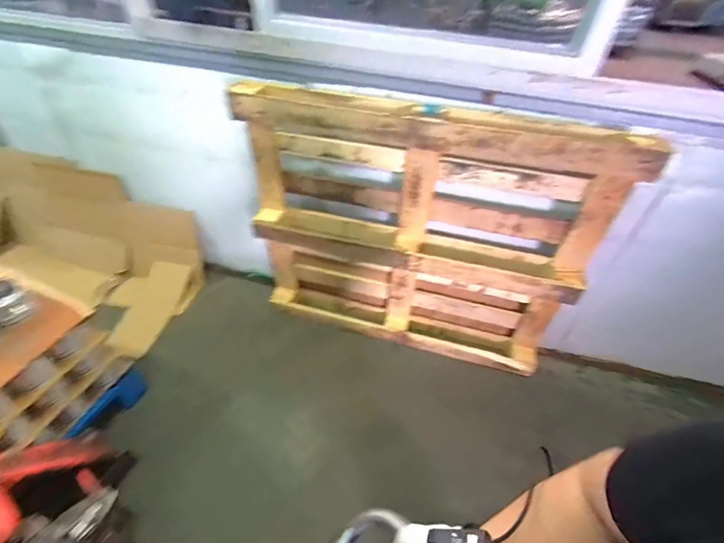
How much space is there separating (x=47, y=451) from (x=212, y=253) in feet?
3.349

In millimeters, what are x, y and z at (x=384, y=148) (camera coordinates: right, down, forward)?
(71, -387, 1134)

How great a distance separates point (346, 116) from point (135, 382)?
1.214 m

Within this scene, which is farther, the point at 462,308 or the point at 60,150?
the point at 60,150

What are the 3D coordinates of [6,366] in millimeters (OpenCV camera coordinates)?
(-953, 255, 970)

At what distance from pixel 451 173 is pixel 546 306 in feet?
2.296

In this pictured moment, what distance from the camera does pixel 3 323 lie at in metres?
0.994

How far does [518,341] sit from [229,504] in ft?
4.264

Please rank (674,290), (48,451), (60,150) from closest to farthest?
(48,451) < (674,290) < (60,150)

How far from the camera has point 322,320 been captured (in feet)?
5.383

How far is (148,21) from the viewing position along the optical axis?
1215 millimetres

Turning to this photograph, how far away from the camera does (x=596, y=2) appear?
0.949m

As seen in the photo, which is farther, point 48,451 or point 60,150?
point 60,150

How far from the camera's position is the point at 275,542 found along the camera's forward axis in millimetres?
1203

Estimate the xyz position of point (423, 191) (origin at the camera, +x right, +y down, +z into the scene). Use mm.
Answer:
(209, -271, 1221)

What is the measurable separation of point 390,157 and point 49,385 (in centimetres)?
123.9

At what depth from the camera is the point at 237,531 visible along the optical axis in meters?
1.185

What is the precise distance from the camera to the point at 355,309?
5.639ft

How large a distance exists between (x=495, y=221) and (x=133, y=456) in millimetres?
1431

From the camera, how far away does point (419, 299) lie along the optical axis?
1.582 meters

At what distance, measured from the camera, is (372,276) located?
1.533 metres

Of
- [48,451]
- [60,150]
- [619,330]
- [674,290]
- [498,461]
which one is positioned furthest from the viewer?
[60,150]

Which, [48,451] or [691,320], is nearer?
[48,451]
